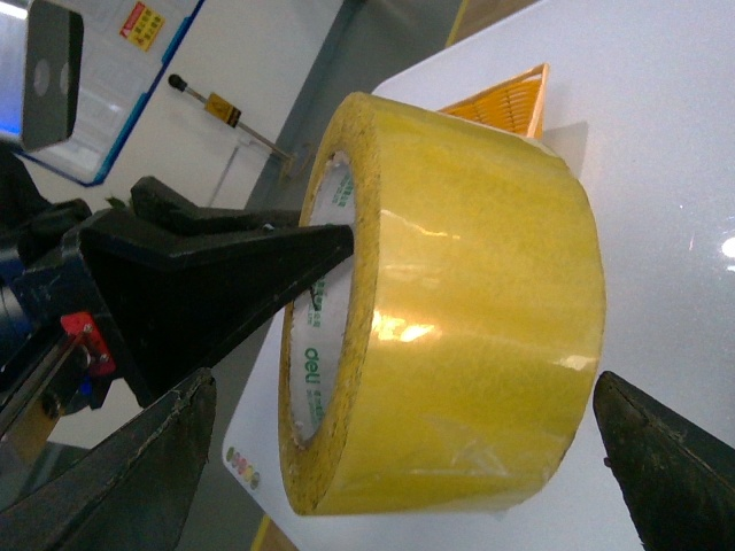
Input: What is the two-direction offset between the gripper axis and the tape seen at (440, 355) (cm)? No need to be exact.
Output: 0 cm right / 2 cm up
